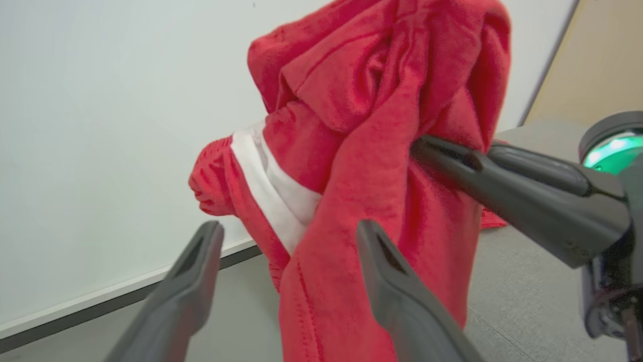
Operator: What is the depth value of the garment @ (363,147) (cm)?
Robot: 12.8 centimetres
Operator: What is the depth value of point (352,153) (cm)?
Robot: 13.0 centimetres
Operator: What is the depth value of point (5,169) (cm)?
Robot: 43.8 centimetres
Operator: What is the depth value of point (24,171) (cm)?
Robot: 45.5 centimetres
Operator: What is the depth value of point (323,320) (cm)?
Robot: 12.9 centimetres
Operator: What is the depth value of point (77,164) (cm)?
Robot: 50.3 centimetres
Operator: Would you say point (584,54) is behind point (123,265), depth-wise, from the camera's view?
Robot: Yes
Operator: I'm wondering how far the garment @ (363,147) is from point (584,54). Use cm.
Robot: 145.0 centimetres
